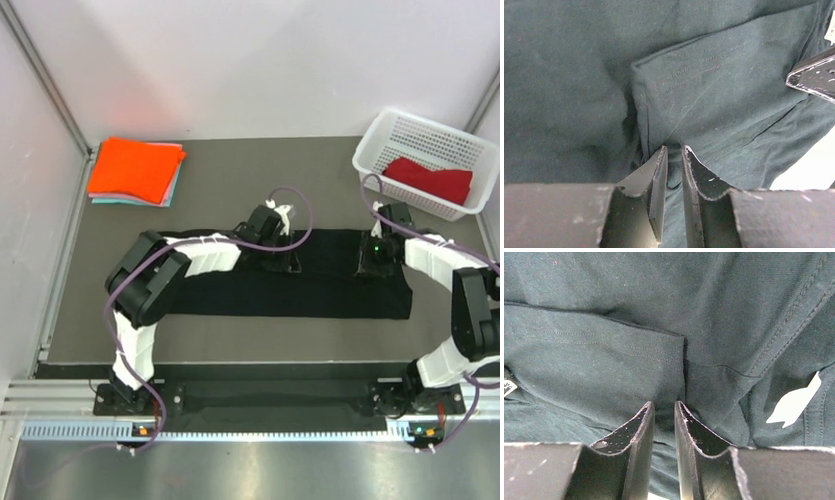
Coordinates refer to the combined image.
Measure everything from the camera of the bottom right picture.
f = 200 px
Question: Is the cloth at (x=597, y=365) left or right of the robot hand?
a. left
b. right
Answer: a

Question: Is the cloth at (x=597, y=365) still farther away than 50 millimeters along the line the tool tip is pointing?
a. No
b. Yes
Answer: a

